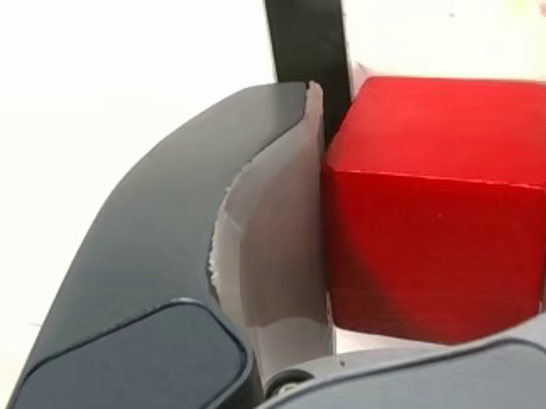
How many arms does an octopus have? An octopus has eight arms.
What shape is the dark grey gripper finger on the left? Curved, like an arc
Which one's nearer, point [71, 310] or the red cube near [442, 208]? Point [71, 310].
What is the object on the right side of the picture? It is a shiny red block.
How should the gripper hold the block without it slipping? Squeeze it gently on opposite flat sides
